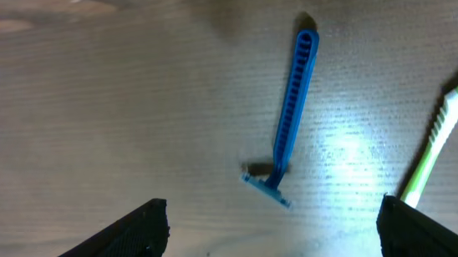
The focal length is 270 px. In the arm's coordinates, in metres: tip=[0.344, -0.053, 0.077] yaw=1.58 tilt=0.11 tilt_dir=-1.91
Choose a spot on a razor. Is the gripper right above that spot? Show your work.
Razor: pixel (292, 108)
Where the gripper would land: (279, 118)
Error right in the image ~ 0.007 m
Error up in the image ~ 0.007 m
Image right, in the arm's axes = (cos(yaw), sin(yaw)) = (cos(1.58), sin(1.58)) = (-0.009, 1.000)
Image up, in the arm's axes = (-sin(yaw), cos(yaw)) = (-1.000, -0.009)
Move = error right * image right + error up * image up = 0.007 * (-0.009, 1.000) + 0.007 * (-1.000, -0.009) = (-0.007, 0.007) m
New position = tip + move = (0.344, -0.053) + (-0.007, 0.007) = (0.337, -0.046) m
Distance to move = sqrt((-0.007)**2 + 0.007**2) = 0.010 m
Lined up (within 0.02 m)? 0.010 < 0.02, so yes
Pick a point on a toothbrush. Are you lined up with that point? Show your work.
Toothbrush: pixel (450, 119)
Where the gripper would land: (279, 118)
Error right in the image ~ 0.097 m
Error up in the image ~ 0.005 m
Image right, in the arm's axes = (cos(yaw), sin(yaw)) = (cos(1.58), sin(1.58)) = (-0.009, 1.000)
Image up, in the arm's axes = (-sin(yaw), cos(yaw)) = (-1.000, -0.009)
Move = error right * image right + error up * image up = 0.097 * (-0.009, 1.000) + 0.005 * (-1.000, -0.009) = (-0.006, 0.097) m
New position = tip + move = (0.344, -0.053) + (-0.006, 0.097) = (0.338, 0.044) m
Distance to move = sqrt((-0.006)**2 + 0.097**2) = 0.097 m
Lined up (within 0.02 m)? 0.097 >= 0.02, so no
